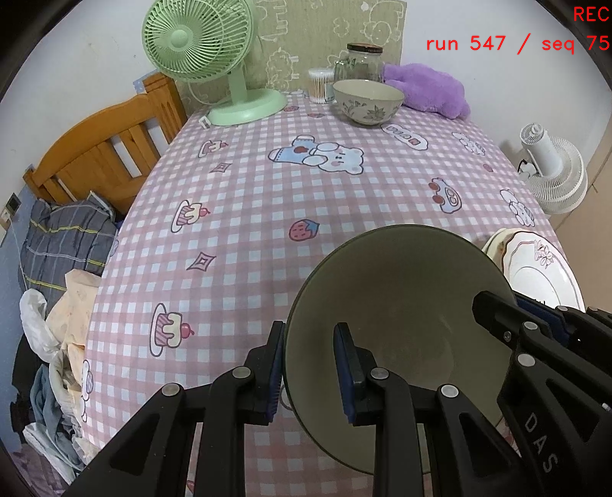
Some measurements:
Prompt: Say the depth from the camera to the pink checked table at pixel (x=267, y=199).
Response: 26.4 cm

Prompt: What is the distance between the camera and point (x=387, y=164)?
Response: 29.2 cm

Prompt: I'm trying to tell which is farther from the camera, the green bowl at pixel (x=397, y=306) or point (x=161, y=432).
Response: The green bowl at pixel (x=397, y=306)

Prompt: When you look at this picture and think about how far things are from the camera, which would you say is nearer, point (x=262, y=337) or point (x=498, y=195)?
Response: Point (x=262, y=337)

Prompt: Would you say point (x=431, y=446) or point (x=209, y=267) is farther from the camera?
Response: Point (x=209, y=267)

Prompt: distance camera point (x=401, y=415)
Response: 5.5 cm

